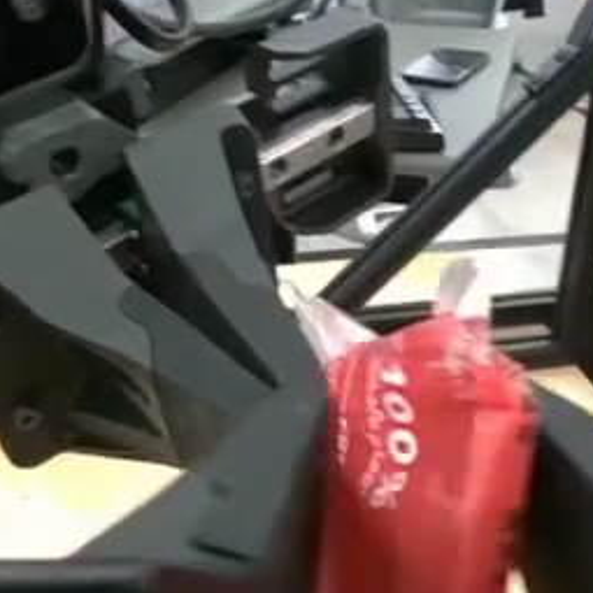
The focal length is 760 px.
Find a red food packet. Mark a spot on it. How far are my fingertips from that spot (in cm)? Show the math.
Where the fingertips would meet: pixel (404, 397), depth ≈ 11.0 cm
Red food packet: pixel (433, 412), depth ≈ 8.6 cm
Ahead = object depth - fingertip depth = 8.6 - 11.0 = -2.4 cm
Right of the fingertips ≈ 0.1 cm
Down from the fingertips ≈ -0.2 cm
Distance = √(ahead² + right² + down²) = √((-2.4)² + 0.1² + (-0.2)²) = 2.4 cm
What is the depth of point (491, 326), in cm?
55.5
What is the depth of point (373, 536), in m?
0.08
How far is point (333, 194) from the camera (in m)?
0.22
